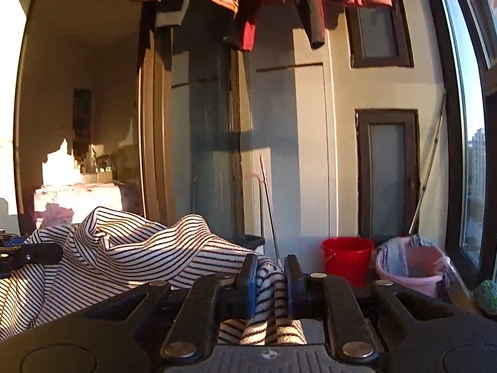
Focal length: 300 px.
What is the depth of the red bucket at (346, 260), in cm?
181.2
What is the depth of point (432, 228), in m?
1.855
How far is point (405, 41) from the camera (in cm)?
170.5
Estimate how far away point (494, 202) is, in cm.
109.4
